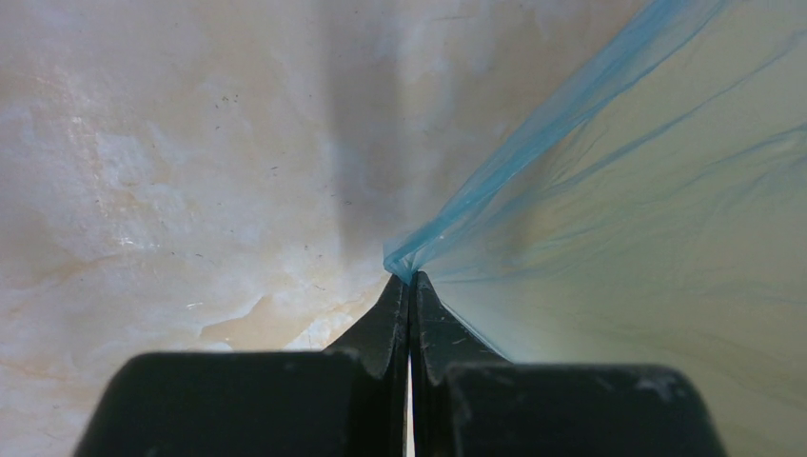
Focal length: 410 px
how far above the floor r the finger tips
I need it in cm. 2.2 centimeters.
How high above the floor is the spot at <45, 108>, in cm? 0.0 centimeters.
